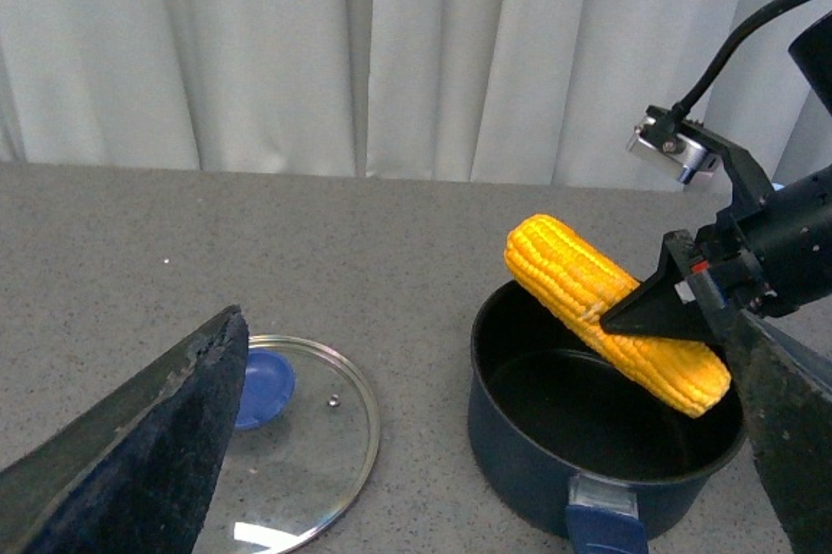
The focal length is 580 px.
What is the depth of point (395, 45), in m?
0.585
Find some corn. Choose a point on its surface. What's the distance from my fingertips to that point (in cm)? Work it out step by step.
Where the fingertips would meet: pixel (487, 327), depth ≈ 10.2 cm
Corn: pixel (561, 270), depth ≈ 34.4 cm
Forward = object depth - fingertip depth = 34.4 - 10.2 = 24.2 cm
Right of the fingertips ≈ 6.9 cm
Down from the fingertips ≈ 1.0 cm
Straight-line distance = √(forward² + right² + down²) = √(24.2² + 6.9² + 1.0²) = 25.2 cm
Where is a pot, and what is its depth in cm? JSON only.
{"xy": [569, 476], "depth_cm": 30.2}
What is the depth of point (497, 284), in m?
0.545
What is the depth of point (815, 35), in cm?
22.9
